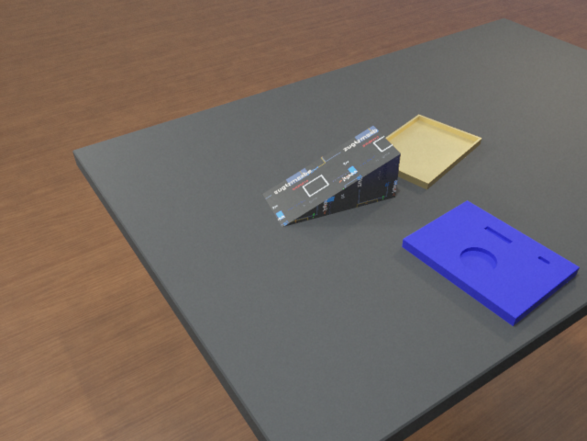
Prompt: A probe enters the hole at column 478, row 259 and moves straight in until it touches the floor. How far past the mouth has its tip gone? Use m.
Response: 0.006 m

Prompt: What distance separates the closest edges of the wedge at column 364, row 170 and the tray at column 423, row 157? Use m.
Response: 0.009 m

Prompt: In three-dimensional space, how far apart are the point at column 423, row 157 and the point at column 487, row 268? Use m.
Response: 0.247 m

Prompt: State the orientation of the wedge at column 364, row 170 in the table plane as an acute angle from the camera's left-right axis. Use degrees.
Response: 22°

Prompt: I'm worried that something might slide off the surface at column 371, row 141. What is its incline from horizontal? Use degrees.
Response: 23°

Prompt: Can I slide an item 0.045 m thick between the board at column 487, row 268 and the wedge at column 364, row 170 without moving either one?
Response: yep

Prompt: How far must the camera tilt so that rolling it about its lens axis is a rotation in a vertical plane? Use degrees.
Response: 40°

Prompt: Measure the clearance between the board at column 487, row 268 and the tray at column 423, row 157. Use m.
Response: 0.061 m

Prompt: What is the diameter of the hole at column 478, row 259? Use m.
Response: 0.044 m

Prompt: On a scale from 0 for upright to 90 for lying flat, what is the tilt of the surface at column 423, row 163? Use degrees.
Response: 90°

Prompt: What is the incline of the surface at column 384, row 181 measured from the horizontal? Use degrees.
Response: 90°

